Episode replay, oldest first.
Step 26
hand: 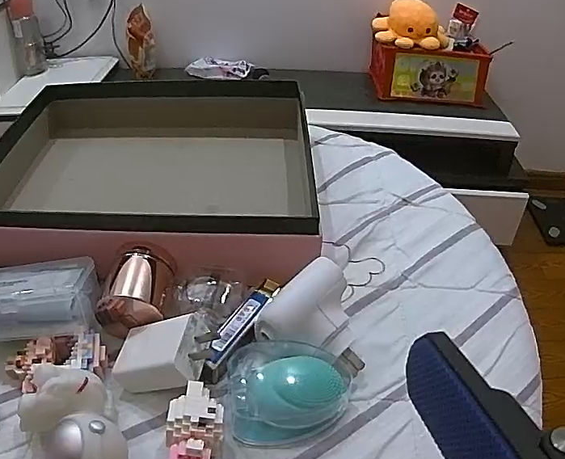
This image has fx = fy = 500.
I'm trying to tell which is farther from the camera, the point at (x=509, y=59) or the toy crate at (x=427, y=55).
the point at (x=509, y=59)
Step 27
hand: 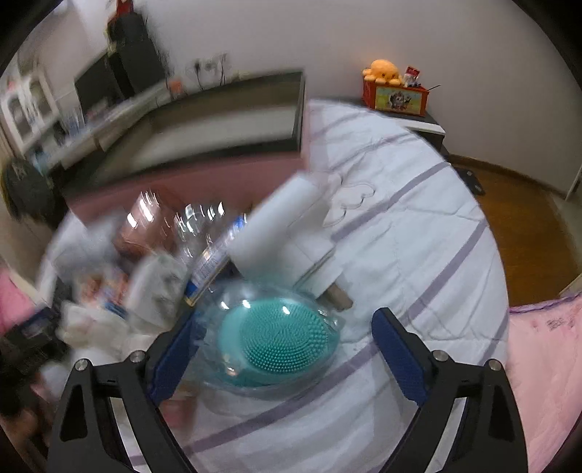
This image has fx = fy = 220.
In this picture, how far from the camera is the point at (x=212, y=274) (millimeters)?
about 130 mm
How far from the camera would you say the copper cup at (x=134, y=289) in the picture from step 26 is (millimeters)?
about 301 mm
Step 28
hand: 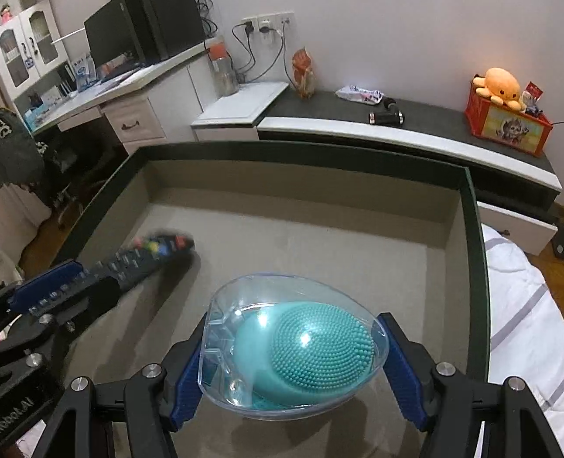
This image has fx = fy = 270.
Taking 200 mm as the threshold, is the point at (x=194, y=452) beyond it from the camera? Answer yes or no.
no
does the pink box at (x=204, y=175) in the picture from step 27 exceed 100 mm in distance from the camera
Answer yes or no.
yes
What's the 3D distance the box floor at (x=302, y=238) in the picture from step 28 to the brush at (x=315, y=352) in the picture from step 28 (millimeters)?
about 122 mm
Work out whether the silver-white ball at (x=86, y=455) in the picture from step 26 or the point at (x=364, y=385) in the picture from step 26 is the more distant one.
the point at (x=364, y=385) in the picture from step 26
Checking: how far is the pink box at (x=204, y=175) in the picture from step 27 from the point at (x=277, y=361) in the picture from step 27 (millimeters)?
about 125 mm
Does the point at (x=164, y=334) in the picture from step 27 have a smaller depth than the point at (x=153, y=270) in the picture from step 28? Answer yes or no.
yes
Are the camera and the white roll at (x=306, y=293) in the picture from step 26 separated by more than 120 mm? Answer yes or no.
yes
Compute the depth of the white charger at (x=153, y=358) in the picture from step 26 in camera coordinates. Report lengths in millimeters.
about 266 mm
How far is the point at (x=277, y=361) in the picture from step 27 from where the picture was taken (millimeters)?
about 89 mm
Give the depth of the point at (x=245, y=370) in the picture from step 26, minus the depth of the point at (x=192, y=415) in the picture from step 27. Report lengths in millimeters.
183 mm
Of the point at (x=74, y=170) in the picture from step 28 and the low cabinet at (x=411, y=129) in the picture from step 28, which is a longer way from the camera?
the point at (x=74, y=170) in the picture from step 28
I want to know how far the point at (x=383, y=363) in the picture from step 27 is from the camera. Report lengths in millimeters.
about 98 mm
